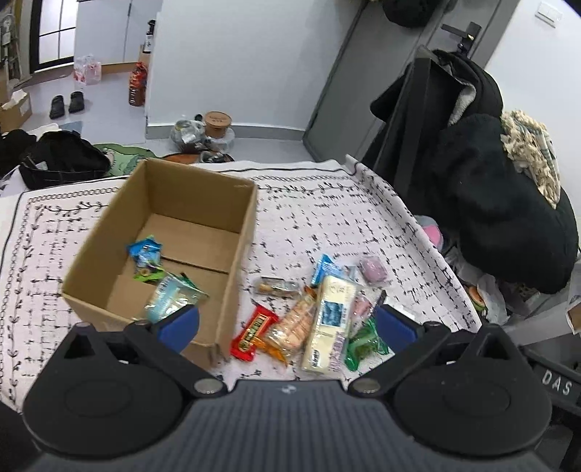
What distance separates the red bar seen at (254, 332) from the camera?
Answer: roughly 28.9 cm
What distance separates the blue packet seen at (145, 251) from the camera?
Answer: roughly 29.5 cm
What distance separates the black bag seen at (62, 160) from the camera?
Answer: roughly 69.6 cm
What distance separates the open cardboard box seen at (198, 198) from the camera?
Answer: roughly 33.5 cm
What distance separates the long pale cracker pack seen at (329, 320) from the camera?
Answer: roughly 29.5 cm
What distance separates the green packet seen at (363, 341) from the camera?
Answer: roughly 30.2 cm
